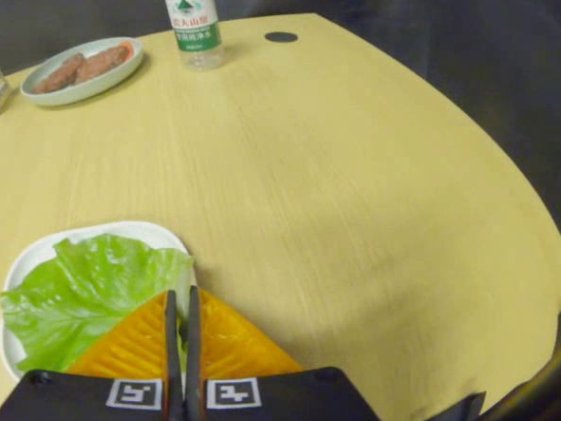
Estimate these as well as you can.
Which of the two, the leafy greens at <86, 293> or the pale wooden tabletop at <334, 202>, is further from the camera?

That's the pale wooden tabletop.

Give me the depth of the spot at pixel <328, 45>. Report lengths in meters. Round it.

0.44 meters.

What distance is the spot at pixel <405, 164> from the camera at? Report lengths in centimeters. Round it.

28 centimeters from the camera.

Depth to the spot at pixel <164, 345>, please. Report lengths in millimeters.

Estimated at 98 millimeters.

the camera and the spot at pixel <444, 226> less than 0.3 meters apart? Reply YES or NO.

YES.

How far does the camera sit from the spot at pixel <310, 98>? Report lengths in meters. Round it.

Around 0.34 meters.

